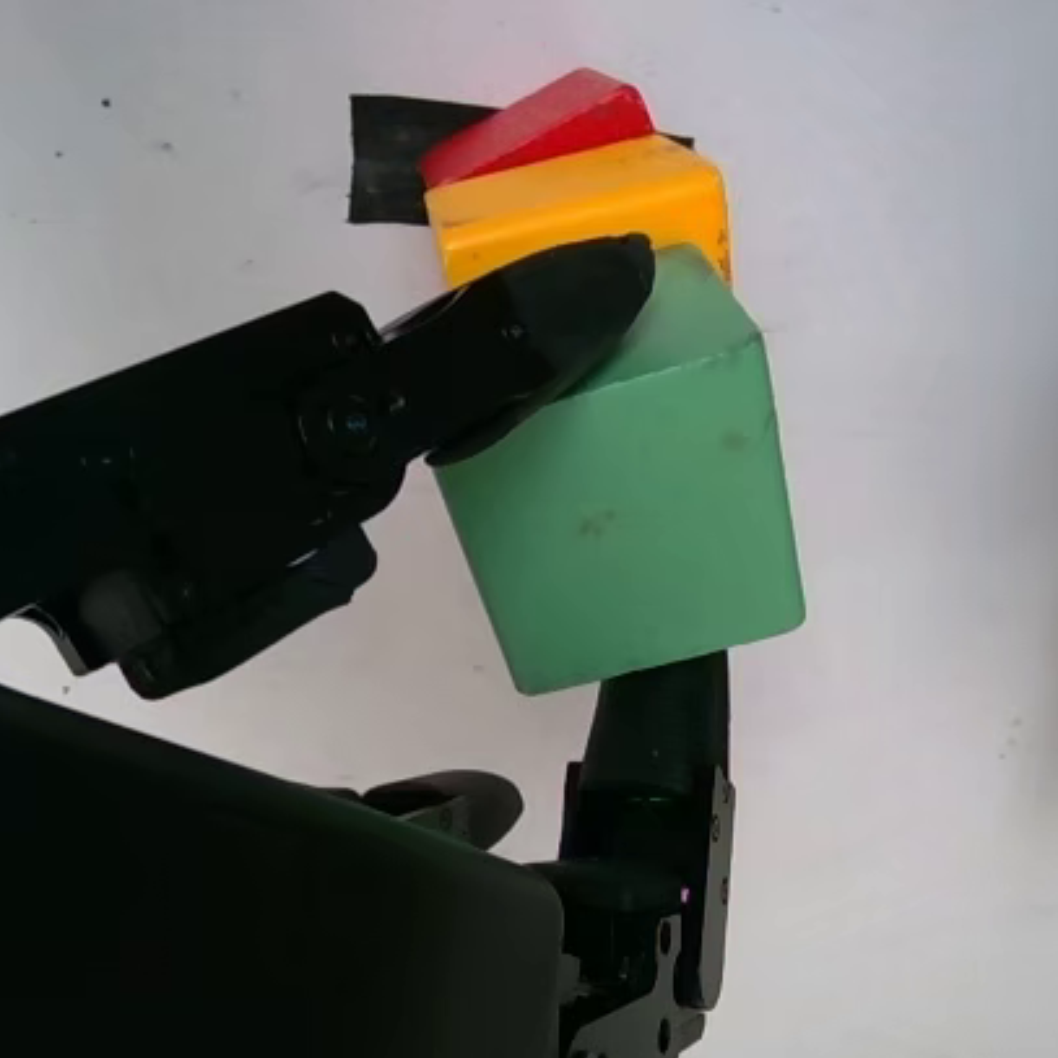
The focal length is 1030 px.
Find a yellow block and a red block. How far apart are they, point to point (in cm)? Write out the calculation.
Yellow block: at (651, 188), depth ≈ 17.0 cm
Red block: at (588, 110), depth ≈ 20.4 cm
Offset in the image plane ≈ 3.1 cm
Depth offset = 20.4 - 17.0 = 3.4 cm
Distance = √(offset in the image plane² + depth offset²) = √(3.1² + 3.4²) = 4.6 cm
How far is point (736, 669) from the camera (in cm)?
34.4
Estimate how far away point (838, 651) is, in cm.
34.3
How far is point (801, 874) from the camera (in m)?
0.401
